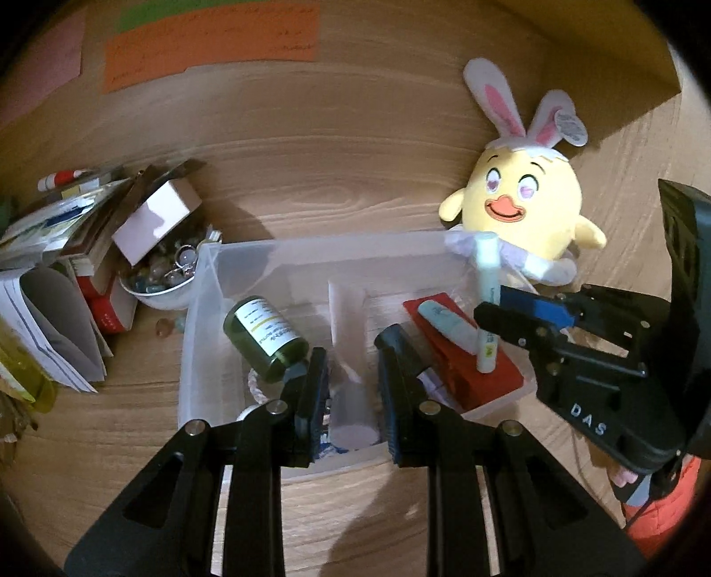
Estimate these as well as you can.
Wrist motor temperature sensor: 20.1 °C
i need the depth for the dark green bottle @ (261, 337)
Report lengths in centimeters.

Close to 16 centimeters.

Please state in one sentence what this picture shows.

The picture shows black grippers around a translucent bin of small bottles and tubes on a wooden surface, with one gripper holding a slim pale tube.

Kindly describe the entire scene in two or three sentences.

A translucent plastic bin containing a dark green bottle, a pale pink tube and other small items stands on a wooden surface. A yellow plush toy with bunny ears sits behind it, while papers, boxes and a small bowl of beads are gathered on the left. Black gripper jaws reach in from the bottom, and another black gripper on the right holds a slim pale tube above the bin.

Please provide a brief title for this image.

Grippers Over a Bin of Toiletries

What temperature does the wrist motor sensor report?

The wrist motor sensor reports 20.1 °C.

What's the z-distance of the pale pink squeeze tube @ (351, 354) from the camera? Report lengths in centimeters.

Roughly 12 centimeters.

